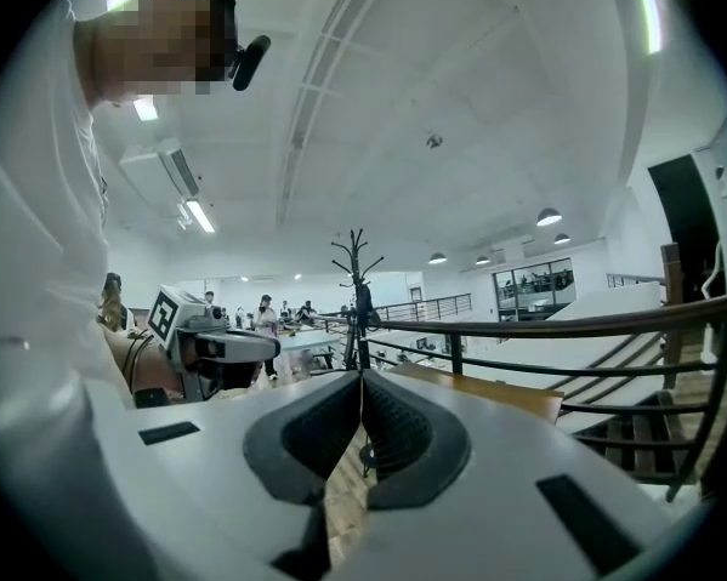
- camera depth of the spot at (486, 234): 585.4 cm
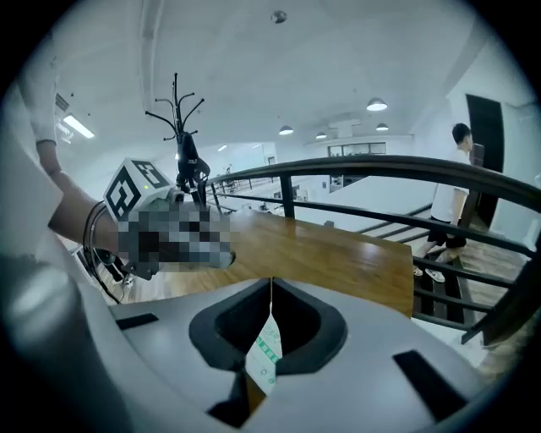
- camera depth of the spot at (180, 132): 60.3 cm
